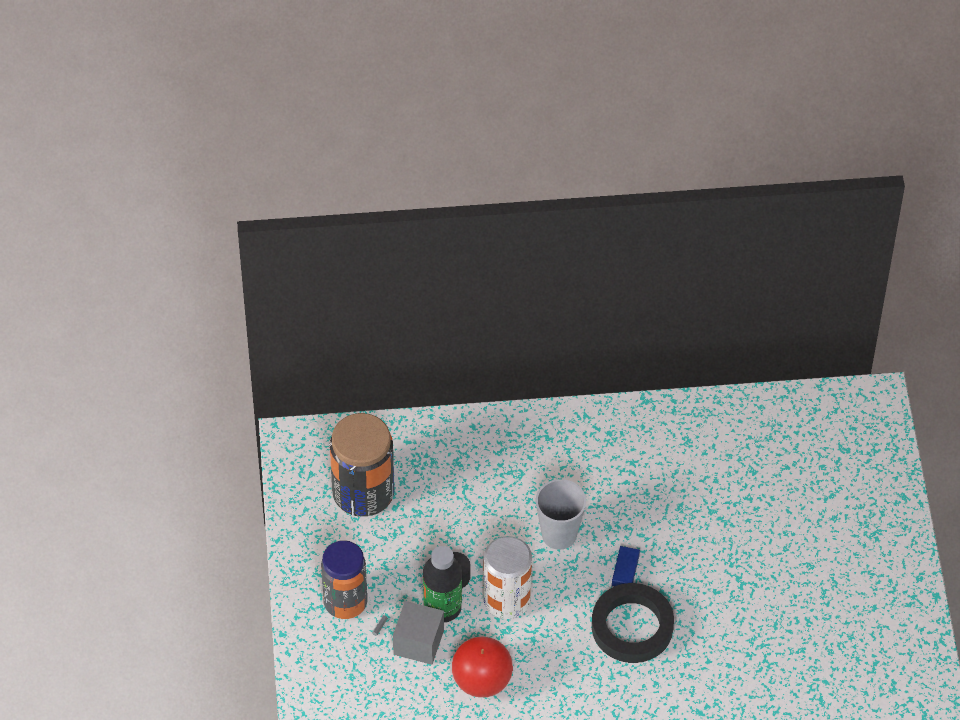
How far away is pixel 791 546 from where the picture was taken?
482.6 centimetres

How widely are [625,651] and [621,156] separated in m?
1.487

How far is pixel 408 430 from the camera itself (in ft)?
16.176

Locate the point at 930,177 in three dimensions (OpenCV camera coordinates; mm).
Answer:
(784, -318, 5961)

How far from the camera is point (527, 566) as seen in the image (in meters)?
4.667

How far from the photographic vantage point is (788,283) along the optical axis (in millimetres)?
5117

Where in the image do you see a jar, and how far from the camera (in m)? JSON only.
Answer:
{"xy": [344, 579], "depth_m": 4.664}

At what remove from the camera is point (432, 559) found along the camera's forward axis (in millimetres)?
4650

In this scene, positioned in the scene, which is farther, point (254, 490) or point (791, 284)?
point (254, 490)

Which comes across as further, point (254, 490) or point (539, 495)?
point (254, 490)

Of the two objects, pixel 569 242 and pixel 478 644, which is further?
pixel 569 242

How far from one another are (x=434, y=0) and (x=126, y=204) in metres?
0.700

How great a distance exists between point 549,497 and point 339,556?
32.4 cm

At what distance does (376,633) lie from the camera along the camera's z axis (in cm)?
473.7

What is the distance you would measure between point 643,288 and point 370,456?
58.6 cm

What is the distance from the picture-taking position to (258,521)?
5.566m

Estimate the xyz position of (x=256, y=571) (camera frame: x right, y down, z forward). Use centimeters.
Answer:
(-36.0, 34.0, 551.3)

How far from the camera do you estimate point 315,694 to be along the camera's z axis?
469.1 centimetres

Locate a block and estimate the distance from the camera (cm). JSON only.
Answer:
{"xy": [625, 566], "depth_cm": 478.6}
